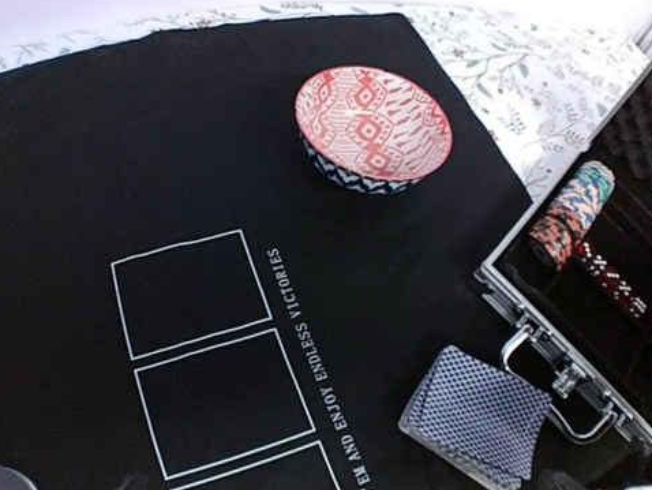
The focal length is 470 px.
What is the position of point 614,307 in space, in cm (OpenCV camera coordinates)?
(24.8, 5.2, 34.5)

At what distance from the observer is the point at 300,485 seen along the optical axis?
247 mm

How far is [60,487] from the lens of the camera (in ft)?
0.715

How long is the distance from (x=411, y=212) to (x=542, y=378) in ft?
0.534

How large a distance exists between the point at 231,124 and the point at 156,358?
20.1 cm

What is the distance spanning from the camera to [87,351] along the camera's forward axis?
26.4cm

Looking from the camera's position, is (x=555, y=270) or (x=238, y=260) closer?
(x=238, y=260)

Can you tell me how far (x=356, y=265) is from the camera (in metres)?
0.328

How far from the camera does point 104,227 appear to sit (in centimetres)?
30.8

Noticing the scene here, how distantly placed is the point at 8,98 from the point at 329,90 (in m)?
0.300

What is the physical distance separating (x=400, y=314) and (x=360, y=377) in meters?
0.054

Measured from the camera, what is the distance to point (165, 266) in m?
0.302

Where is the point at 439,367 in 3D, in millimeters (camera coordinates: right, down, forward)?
(70, 75, 274)

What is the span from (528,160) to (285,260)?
26.5 cm

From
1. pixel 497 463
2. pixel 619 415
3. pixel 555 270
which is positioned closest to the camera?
pixel 497 463

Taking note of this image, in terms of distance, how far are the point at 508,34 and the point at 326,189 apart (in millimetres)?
386

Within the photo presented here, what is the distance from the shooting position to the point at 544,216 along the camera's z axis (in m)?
0.345

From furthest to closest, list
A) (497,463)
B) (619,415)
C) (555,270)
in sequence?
1. (555,270)
2. (619,415)
3. (497,463)

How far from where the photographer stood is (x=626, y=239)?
0.390m

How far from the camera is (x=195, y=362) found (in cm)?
27.4

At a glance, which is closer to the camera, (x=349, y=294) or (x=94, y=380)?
(x=94, y=380)

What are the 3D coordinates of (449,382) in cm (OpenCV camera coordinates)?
(7.6, 8.4, 27.1)

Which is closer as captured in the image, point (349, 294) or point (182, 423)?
point (182, 423)
